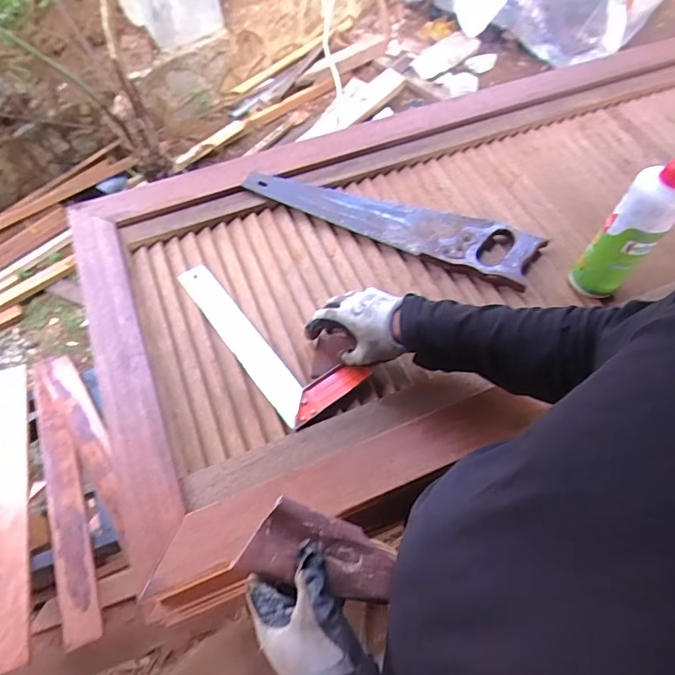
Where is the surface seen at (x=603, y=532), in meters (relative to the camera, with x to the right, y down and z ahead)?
(0.138, 0.101, 0.242)

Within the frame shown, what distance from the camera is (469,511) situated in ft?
1.065

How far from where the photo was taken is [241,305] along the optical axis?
67.1 cm

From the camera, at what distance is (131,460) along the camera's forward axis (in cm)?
53.9

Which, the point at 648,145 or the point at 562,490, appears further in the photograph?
the point at 648,145

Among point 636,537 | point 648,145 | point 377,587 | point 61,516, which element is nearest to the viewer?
point 636,537

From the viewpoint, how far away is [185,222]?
73.1 centimetres

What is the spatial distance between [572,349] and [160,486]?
460 millimetres

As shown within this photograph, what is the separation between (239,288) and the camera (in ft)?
2.234

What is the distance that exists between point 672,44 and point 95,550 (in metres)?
1.541

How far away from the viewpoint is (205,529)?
503 mm

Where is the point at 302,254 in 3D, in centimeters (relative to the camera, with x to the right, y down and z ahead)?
(-5.3, -12.6, 70.5)

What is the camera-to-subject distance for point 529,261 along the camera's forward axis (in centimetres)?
67.9

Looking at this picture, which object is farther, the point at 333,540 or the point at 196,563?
the point at 196,563

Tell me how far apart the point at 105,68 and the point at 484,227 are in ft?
7.166

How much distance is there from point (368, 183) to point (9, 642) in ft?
3.297

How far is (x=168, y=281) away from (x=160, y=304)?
3.9 centimetres

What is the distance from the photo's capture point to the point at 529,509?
265 mm

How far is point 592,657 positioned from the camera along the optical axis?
0.223 metres

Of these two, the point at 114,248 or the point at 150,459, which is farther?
the point at 114,248

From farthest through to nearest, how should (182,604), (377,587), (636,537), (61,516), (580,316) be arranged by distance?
(61,516) → (182,604) → (580,316) → (377,587) → (636,537)

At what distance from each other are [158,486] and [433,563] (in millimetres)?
327

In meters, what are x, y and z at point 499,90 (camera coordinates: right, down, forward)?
(0.292, -0.446, 0.841)
